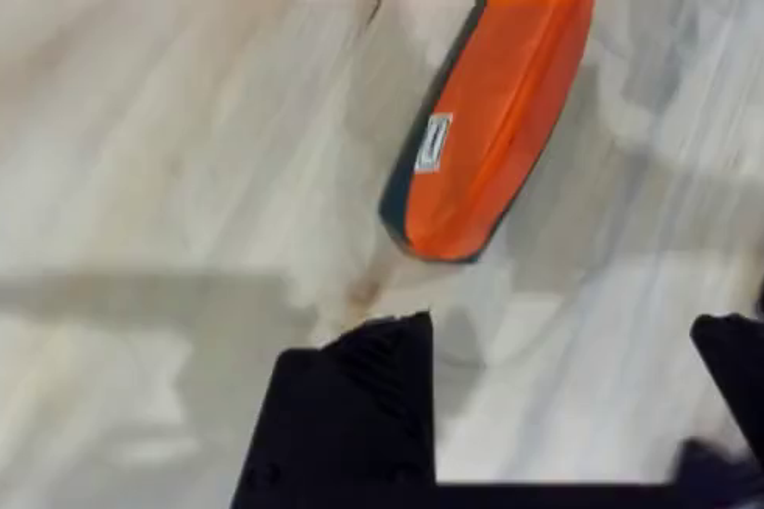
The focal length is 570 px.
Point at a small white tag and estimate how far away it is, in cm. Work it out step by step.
Location: (436, 142)
Edge pixels: (424, 174), (441, 112)
Size in pixels = √((441 - 424)² + (174 - 112)²) = 64 px
Real size ≈ 4.0 cm
Depth = focal length · real size / size in pixels = 570 · 4.0 / 64 = 35.6 cm
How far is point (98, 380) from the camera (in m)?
0.308
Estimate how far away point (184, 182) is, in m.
0.334
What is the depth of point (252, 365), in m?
0.339
